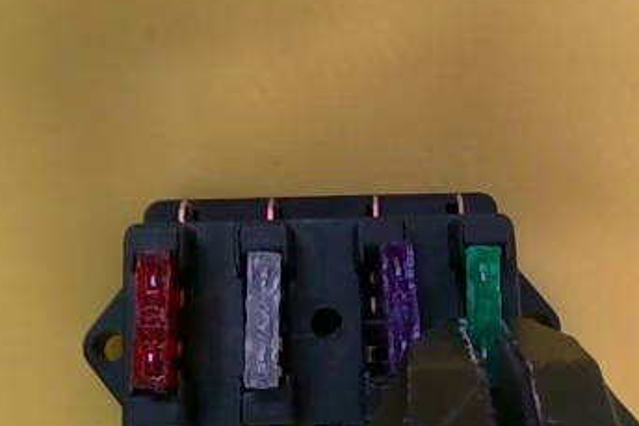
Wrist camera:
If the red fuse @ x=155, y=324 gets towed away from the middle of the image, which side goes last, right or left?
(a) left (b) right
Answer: (b)
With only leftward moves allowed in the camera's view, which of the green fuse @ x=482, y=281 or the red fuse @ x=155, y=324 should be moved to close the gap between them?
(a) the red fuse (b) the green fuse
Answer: (b)
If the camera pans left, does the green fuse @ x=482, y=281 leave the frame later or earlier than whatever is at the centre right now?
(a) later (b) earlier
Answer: (b)
